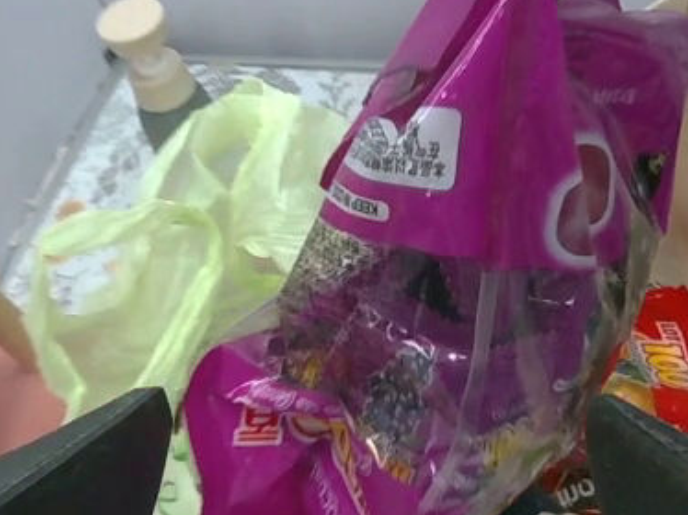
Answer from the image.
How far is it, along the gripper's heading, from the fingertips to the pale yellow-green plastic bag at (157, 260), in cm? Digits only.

21.6

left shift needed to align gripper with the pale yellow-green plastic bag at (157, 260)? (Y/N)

Y

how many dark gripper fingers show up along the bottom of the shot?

two

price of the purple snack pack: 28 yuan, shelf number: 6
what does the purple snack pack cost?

28 yuan

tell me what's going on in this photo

a shiny purple snack package with a clear section is up close, between two dark gripper fingers. a pale green plastic bag sits next to it on a speckled surface, with a red package at the right edge. there's also something with a cream-coloured top at the back left.

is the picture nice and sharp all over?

no, it's a bit soft and blurry, especially toward the back.

